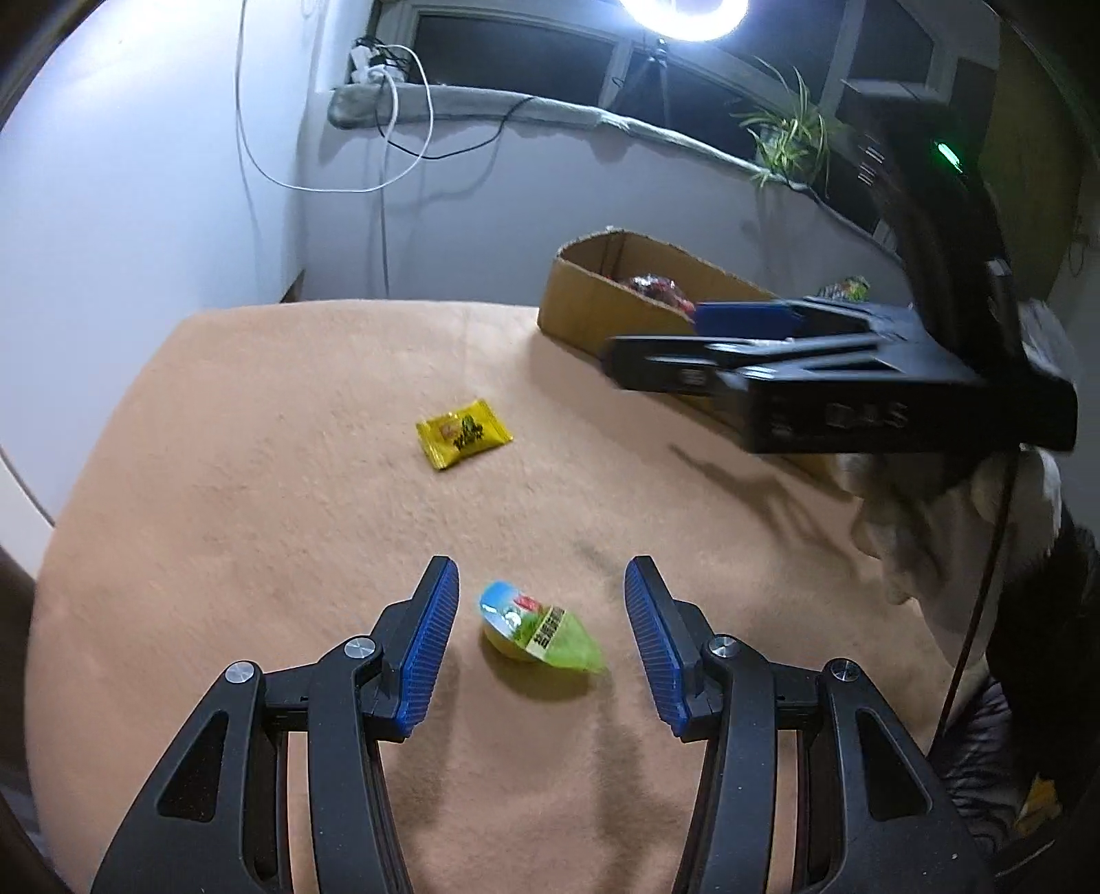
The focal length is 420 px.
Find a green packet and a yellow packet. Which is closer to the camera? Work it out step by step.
Green packet: at (524, 628), depth ≈ 13.4 cm
Yellow packet: at (471, 430), depth ≈ 21.4 cm
Comparison: 13.4 < 21.4
Answer: green packet
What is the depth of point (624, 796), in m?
0.115
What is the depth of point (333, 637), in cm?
13.7
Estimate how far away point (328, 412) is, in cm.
21.5
